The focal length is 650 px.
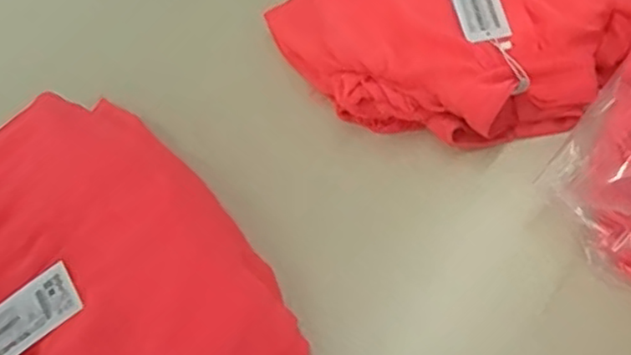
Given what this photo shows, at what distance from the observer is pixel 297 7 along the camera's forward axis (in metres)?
0.764

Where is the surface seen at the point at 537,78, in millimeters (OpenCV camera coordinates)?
(230, -102, 658)

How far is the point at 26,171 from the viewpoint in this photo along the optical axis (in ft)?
2.100

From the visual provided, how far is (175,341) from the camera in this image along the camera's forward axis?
0.544m

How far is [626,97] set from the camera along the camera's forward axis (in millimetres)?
542

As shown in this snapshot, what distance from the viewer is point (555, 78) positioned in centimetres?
65.9

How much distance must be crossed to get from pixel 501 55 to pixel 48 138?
1.487 ft

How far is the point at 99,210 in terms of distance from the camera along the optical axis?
1.954ft

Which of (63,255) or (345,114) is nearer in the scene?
(63,255)

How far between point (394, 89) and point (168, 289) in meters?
0.294

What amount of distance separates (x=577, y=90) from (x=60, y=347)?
0.547 metres

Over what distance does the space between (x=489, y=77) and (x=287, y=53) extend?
23.0cm

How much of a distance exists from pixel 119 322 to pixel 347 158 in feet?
0.953

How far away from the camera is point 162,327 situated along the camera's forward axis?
0.549 m

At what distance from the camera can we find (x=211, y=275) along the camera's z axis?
581 mm

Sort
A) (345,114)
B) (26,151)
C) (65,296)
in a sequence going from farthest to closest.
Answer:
1. (345,114)
2. (26,151)
3. (65,296)

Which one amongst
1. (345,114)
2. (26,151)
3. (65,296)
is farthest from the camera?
(345,114)

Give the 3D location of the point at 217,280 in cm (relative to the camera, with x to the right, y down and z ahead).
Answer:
(-8.4, 9.1, 58.3)

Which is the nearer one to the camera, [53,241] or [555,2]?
[53,241]

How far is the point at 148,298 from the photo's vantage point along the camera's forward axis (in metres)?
0.560

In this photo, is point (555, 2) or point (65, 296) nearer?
point (65, 296)

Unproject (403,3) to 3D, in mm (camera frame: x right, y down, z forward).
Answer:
(95, -182, 699)

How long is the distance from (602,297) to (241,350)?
0.400 m
